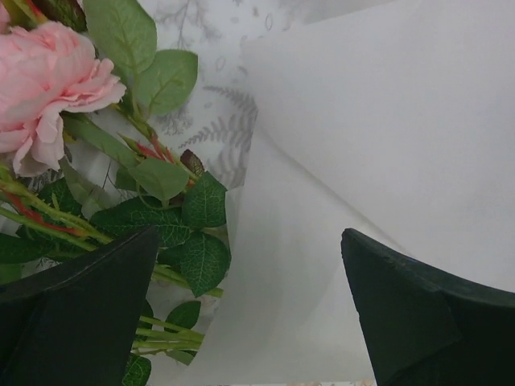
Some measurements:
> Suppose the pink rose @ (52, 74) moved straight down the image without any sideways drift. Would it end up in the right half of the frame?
no
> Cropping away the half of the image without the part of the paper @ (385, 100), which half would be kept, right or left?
right
